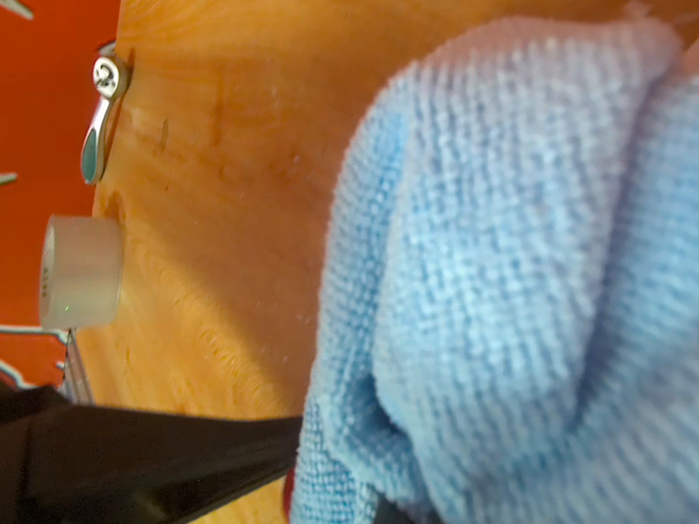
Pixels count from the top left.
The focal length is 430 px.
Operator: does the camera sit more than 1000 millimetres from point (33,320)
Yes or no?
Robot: no
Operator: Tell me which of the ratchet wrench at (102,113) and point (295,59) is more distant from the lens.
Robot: the ratchet wrench at (102,113)
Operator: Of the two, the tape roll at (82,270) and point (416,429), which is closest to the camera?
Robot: point (416,429)
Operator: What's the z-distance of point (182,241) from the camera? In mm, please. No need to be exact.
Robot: about 306 millimetres
